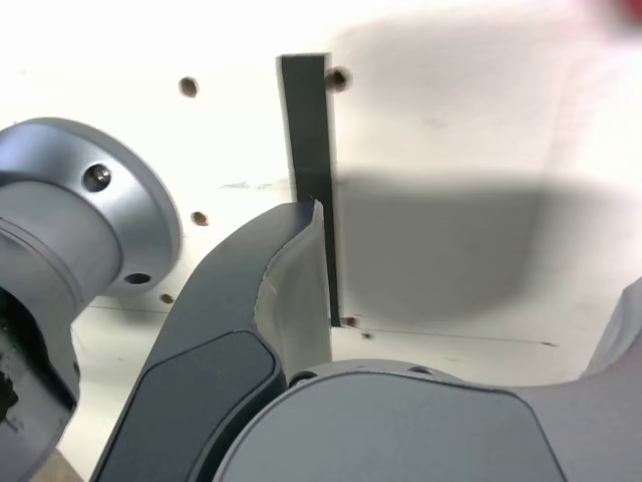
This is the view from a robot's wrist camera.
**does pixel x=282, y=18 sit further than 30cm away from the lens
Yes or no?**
no

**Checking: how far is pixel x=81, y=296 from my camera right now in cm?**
about 17.2cm

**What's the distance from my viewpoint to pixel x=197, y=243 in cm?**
about 21.6cm

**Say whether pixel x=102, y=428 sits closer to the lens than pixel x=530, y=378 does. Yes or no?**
no

